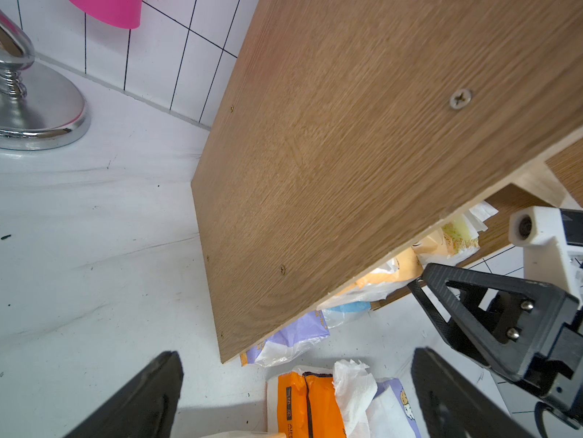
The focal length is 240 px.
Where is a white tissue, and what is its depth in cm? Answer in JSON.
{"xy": [354, 384], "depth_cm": 26.8}
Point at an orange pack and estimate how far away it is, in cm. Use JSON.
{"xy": [308, 412], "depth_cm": 25.2}
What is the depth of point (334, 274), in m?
0.15
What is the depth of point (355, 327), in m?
0.44
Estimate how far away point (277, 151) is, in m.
0.22
